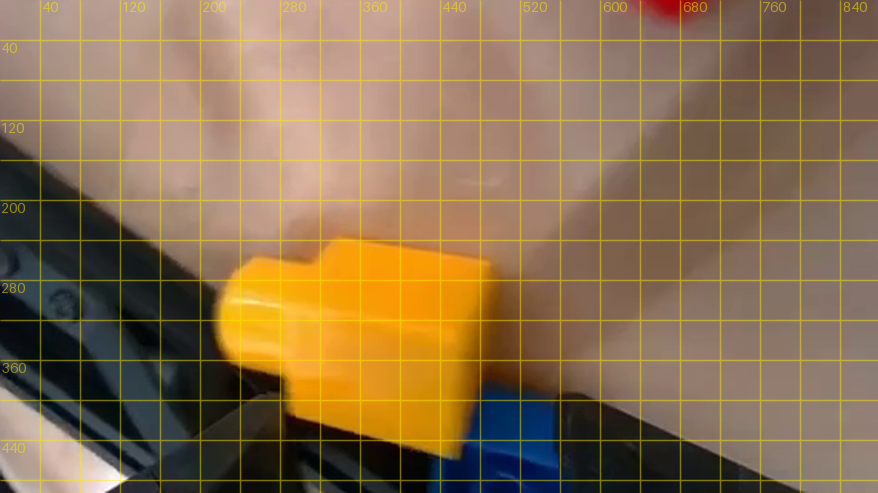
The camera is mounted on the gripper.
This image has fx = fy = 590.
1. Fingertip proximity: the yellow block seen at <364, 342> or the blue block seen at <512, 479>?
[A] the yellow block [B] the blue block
[A]
